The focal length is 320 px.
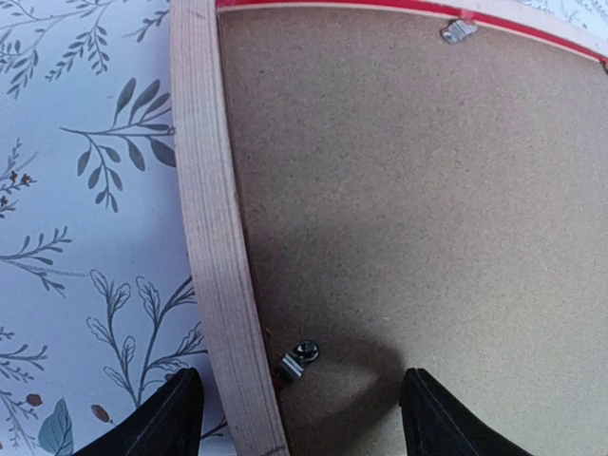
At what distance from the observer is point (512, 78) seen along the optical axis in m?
0.114

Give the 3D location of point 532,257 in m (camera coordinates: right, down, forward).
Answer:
(0.095, 0.014, 0.109)

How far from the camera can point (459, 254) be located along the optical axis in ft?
0.347

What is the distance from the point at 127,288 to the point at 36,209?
0.046m

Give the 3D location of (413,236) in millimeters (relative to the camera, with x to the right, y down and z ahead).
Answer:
(38, 4, 105)

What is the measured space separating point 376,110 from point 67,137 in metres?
0.111

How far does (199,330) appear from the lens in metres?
0.097

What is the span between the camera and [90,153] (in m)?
0.094

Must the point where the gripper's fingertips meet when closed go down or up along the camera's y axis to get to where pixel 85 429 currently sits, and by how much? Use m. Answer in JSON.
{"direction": "down", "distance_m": 0.026}

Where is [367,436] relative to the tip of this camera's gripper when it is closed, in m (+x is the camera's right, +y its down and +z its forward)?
(0.024, 0.025, 0.005)

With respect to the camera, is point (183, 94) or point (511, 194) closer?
point (183, 94)

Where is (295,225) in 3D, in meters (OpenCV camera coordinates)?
(-0.002, 0.001, 0.101)

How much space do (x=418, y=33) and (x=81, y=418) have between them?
0.652 feet

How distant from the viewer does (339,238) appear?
10.2 cm

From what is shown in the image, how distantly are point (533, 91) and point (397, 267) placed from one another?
10.8cm

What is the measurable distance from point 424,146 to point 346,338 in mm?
71

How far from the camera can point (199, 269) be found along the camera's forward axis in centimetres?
8.3

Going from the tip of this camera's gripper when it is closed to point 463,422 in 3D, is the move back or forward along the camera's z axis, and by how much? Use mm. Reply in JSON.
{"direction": "back", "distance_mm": 34}

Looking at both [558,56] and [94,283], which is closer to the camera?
[94,283]

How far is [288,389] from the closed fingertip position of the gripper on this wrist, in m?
0.006

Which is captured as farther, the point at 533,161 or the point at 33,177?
the point at 533,161

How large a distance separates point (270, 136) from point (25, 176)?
93 mm

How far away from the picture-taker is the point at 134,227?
3.76 inches

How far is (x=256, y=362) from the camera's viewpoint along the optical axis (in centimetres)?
8.3

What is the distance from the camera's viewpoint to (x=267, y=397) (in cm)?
8.3
